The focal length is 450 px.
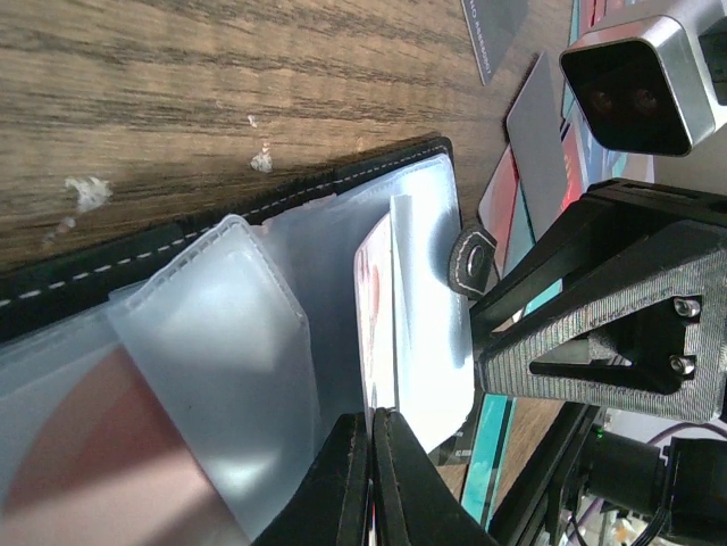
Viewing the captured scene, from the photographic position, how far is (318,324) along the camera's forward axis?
0.325ft

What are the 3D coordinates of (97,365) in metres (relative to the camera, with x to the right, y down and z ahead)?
(-0.038, 0.012, 0.061)

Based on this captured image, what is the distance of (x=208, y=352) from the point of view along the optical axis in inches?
2.76

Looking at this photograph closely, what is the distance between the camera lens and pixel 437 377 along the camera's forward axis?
141 millimetres

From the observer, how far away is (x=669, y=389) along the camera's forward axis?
0.475ft

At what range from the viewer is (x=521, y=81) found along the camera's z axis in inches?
7.61

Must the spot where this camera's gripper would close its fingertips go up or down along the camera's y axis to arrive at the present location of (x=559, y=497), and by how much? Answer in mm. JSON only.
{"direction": "down", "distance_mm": 145}

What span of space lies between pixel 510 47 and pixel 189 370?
0.576 ft

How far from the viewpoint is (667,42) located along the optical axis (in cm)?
11.9

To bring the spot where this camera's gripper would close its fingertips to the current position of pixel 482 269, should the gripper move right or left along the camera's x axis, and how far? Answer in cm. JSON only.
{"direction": "right", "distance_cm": 3.5}

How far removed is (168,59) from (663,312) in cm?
15.3

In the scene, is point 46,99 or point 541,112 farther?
point 541,112

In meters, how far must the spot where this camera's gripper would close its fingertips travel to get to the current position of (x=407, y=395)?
0.036

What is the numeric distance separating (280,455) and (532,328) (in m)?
0.089

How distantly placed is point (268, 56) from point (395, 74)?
0.146 ft

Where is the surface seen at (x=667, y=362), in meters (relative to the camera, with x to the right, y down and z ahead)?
(0.099, 0.028, 0.145)

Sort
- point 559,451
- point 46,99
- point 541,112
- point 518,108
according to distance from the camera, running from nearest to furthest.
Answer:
point 46,99
point 518,108
point 541,112
point 559,451

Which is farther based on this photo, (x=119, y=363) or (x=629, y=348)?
(x=629, y=348)

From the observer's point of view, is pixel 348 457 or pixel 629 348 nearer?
pixel 348 457

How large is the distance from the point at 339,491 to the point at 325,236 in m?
0.054

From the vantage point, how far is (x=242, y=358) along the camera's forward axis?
75 mm

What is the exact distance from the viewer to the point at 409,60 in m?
0.124

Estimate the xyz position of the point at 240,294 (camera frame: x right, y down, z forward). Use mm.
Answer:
(-21, 3, 73)

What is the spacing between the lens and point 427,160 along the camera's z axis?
13.1 centimetres

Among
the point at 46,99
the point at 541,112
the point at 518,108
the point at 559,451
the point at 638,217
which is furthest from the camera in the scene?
the point at 559,451

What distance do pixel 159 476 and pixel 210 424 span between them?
1.0cm

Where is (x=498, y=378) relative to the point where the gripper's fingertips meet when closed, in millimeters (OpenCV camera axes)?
(41, -2, 48)
